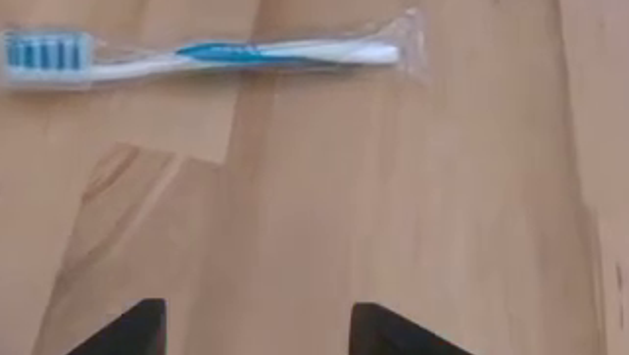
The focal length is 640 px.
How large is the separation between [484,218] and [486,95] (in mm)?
61

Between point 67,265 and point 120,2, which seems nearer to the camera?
point 67,265

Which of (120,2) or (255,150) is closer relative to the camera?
(255,150)

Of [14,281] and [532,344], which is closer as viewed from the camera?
[14,281]

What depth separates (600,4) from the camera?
33.1cm

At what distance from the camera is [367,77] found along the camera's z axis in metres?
0.27

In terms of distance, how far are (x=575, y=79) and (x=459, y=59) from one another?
5.1cm

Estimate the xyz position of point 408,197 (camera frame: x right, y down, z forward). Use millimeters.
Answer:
(34, 8, 246)

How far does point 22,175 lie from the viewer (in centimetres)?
21.3

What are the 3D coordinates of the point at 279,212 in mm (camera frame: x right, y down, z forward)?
(-13, 13, 229)

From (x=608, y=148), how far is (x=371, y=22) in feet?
0.36

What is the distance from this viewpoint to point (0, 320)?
0.606ft

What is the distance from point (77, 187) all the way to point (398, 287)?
117 mm

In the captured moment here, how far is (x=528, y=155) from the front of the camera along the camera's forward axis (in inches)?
10.61

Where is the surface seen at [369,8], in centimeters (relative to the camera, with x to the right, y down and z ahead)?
(2.3, -7.5, 29.6)

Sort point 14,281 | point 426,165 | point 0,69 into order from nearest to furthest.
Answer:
point 14,281 → point 0,69 → point 426,165

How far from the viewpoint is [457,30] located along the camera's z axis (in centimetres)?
30.0

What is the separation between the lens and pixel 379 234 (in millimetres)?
234

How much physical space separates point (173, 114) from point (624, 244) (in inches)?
6.91

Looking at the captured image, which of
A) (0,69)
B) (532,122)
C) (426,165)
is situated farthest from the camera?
(532,122)

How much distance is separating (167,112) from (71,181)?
0.153 ft

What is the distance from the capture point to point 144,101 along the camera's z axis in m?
0.24

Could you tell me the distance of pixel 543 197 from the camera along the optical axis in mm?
260
